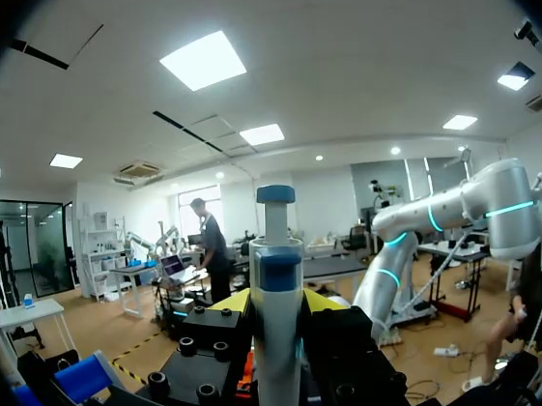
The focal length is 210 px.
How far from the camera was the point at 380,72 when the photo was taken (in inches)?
65.12

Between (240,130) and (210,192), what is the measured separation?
3251 millimetres

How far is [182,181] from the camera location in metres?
4.841

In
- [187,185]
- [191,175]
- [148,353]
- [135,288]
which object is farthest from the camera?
[187,185]

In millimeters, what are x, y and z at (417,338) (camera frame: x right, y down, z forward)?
(1362, 1239, 1216)

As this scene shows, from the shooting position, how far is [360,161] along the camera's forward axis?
16.189 feet

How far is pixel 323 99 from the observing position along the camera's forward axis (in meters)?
2.262

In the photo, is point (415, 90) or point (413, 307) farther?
point (415, 90)

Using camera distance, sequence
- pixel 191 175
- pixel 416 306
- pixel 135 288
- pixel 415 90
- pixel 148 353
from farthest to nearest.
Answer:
pixel 191 175 > pixel 135 288 > pixel 415 90 > pixel 416 306 > pixel 148 353

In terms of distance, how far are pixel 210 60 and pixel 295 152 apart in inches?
106.70

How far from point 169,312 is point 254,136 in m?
2.846

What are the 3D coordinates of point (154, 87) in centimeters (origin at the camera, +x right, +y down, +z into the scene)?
(-114.2, -114.4, 153.6)

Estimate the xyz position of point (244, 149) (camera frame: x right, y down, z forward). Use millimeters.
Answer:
(-485, -1000, 3720)

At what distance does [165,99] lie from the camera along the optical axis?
178.6 centimetres

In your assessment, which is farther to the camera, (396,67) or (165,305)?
(165,305)

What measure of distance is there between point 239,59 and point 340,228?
14.875 feet

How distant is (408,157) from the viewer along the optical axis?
450.9 cm

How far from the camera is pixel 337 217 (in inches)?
198.80

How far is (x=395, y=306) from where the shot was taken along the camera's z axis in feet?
5.954

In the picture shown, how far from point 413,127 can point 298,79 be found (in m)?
2.541

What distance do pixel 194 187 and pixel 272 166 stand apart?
2439 millimetres

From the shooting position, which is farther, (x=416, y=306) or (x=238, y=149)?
(x=238, y=149)

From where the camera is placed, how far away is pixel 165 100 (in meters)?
1.804
